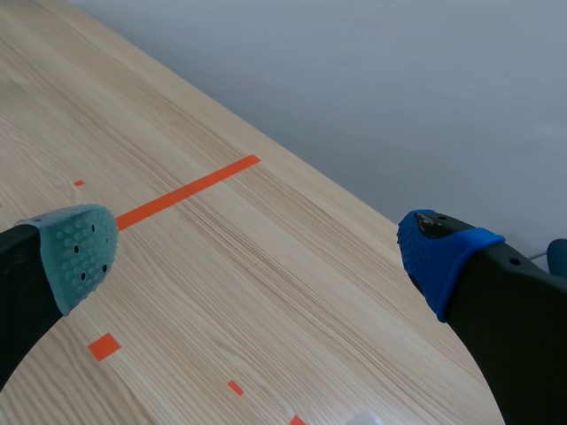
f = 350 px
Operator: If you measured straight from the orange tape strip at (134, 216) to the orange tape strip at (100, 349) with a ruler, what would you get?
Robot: Estimated: 160 millimetres.
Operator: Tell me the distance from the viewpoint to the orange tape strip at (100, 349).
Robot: Roughly 298 millimetres from the viewpoint.
